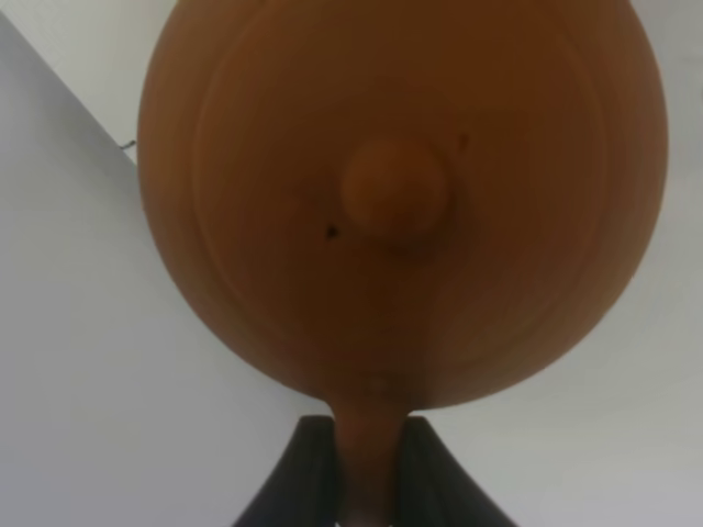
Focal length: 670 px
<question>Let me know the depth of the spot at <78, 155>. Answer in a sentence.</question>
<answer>The distance from the camera to the spot at <78, 155> is 19.0 cm.</answer>
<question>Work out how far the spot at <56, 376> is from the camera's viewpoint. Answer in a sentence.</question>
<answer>Measured from the camera, the spot at <56, 376> is 21.4 cm away.</answer>
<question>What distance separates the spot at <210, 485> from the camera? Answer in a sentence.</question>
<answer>Along the camera's viewing axis, the spot at <210, 485> is 23.6 cm out.</answer>
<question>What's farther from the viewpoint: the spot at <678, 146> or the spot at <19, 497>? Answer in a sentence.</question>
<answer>Of the spot at <678, 146> and the spot at <19, 497>, the more distant from the viewpoint is the spot at <19, 497>.</answer>
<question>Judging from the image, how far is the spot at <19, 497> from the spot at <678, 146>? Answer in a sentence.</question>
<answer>In the real scene, the spot at <19, 497> and the spot at <678, 146> are separated by 22.0 cm, point to point.</answer>
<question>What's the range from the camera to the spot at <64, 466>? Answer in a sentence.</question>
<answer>The distance between the lens and the spot at <64, 466> is 22.2 cm.</answer>
